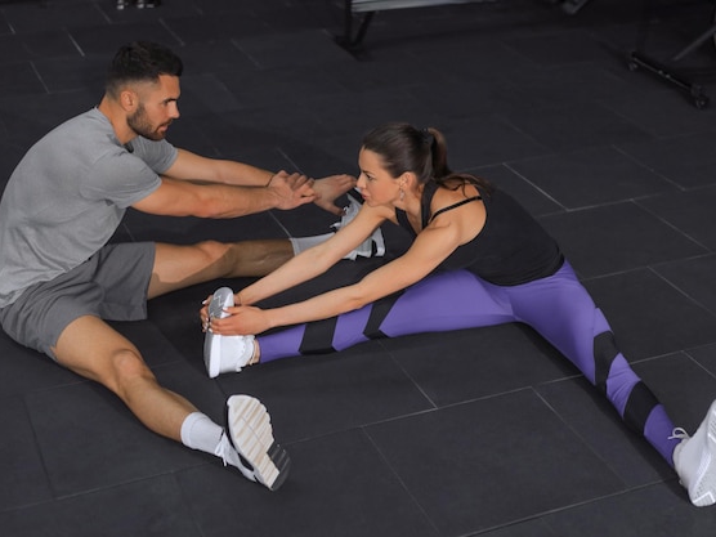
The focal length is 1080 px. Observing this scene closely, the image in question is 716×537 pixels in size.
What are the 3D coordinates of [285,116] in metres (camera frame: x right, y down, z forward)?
(-0.33, -0.70, 4.94)

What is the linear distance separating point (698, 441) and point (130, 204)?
5.47 ft

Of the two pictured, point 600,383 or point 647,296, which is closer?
point 600,383

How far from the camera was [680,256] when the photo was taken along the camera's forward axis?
388 cm

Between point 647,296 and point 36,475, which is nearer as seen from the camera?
point 36,475

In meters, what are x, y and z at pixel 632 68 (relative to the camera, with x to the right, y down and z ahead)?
(1.42, -1.03, 5.56)

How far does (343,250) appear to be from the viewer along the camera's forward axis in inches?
128

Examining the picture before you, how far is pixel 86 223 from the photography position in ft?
10.2

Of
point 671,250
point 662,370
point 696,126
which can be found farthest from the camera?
point 696,126

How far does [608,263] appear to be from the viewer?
383cm

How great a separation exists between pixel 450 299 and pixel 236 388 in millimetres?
701

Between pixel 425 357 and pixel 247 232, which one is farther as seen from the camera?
pixel 247 232

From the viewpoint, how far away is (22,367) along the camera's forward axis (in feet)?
10.5

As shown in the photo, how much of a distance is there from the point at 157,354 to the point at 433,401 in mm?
852

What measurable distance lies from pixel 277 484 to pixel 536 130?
2.65m

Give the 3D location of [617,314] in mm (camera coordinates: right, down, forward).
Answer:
(850, 152, 3535)

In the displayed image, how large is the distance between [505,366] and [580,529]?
2.33 ft

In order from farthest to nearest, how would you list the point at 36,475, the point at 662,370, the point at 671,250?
the point at 671,250, the point at 662,370, the point at 36,475

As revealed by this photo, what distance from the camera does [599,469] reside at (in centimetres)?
286

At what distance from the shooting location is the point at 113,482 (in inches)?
109

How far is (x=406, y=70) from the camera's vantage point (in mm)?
5504

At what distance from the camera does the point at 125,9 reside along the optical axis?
6.17 meters

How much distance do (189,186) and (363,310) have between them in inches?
25.2
